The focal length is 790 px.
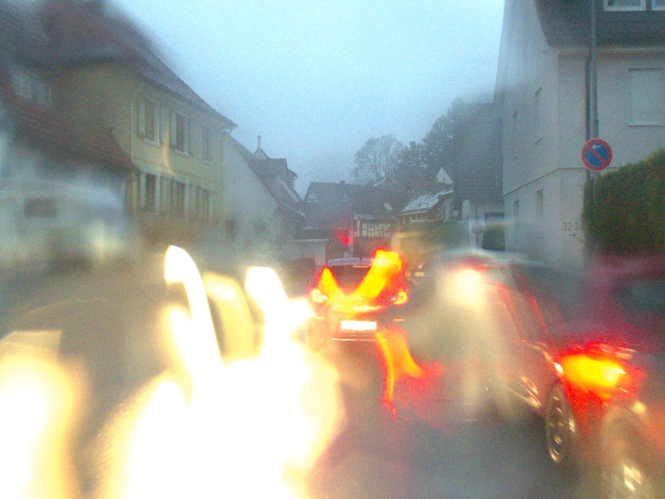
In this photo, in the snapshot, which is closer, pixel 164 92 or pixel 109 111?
pixel 109 111

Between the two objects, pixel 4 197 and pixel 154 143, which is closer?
pixel 4 197

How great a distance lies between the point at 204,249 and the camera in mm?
36427

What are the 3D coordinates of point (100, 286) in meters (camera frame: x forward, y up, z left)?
(15.97, -0.72, 4.71)

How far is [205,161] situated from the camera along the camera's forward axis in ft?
119

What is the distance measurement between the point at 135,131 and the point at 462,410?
24.1m

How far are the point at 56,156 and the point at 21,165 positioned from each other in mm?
1942

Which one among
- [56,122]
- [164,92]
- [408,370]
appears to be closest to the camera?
[408,370]

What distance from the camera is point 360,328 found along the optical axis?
38.0 ft

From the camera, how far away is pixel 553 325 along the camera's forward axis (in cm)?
651

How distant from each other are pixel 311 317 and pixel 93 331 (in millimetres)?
6096

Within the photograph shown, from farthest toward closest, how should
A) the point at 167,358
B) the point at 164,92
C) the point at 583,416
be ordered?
the point at 164,92
the point at 167,358
the point at 583,416

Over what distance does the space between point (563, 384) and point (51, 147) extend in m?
20.4

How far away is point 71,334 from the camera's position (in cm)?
1445

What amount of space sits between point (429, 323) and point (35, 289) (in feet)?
28.6

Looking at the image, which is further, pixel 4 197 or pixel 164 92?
pixel 164 92

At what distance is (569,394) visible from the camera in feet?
18.9

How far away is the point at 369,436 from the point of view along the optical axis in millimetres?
11479

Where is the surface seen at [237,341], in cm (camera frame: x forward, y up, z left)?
(1308, -146, 158)

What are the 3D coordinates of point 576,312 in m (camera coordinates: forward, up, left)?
(5.87, -0.45, -1.83)

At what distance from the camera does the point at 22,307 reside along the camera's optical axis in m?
16.0

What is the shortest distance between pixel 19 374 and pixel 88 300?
614cm

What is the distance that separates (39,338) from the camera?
556 inches
